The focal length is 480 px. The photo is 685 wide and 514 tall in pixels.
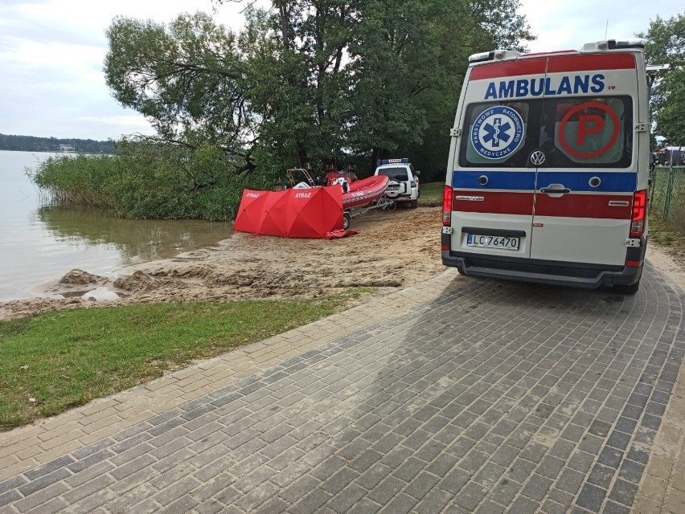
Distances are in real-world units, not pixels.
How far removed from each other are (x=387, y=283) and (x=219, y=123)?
21758 millimetres

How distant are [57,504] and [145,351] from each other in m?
2.40

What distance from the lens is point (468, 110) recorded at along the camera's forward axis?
20.7ft

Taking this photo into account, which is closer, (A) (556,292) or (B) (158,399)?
(B) (158,399)

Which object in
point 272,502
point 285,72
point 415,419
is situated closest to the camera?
point 272,502

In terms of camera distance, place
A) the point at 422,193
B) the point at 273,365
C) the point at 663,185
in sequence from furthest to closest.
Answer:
the point at 422,193 > the point at 663,185 > the point at 273,365

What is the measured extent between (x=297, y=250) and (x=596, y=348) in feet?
33.3

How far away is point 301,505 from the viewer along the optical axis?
8.67 ft

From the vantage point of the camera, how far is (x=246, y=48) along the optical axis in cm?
2577

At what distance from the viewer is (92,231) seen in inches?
810

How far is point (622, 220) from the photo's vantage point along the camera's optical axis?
5.51m

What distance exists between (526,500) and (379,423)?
111 cm

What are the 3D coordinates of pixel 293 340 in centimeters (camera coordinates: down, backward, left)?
(92, -525, 55)

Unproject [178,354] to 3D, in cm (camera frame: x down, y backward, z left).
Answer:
(100, -487, 168)

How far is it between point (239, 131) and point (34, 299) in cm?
1872

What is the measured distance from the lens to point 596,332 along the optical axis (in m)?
5.38

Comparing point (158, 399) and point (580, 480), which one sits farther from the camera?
point (158, 399)

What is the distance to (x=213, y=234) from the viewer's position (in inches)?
752

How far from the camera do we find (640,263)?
5.65 metres

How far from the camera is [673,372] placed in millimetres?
4328

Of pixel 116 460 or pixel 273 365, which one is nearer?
pixel 116 460

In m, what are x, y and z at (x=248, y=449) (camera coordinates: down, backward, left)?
(1.29, -3.18, 0.63)

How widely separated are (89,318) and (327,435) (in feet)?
17.5
